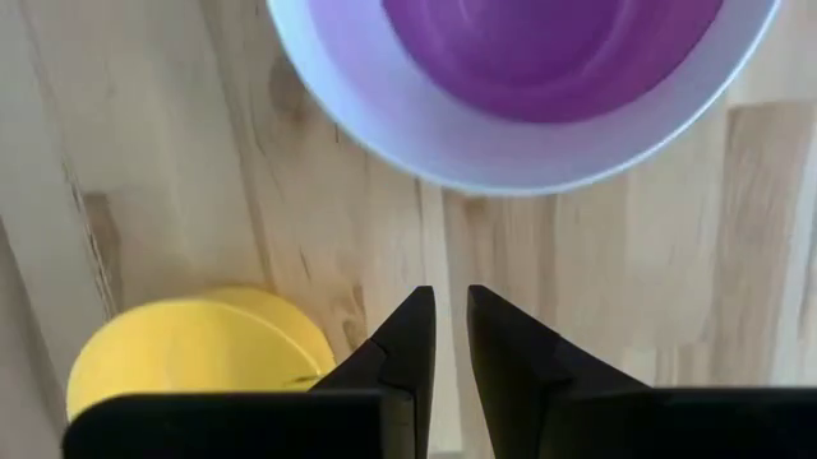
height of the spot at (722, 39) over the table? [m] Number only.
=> 0.052
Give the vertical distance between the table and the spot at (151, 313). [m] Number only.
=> 0.047
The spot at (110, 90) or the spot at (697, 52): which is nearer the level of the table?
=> spot at (110, 90)
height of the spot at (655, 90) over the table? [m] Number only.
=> 0.044
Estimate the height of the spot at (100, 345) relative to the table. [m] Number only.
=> 0.046
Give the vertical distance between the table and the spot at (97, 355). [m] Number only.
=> 0.045
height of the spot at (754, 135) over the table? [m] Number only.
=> 0.000
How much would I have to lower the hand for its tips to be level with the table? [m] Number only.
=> 0.096
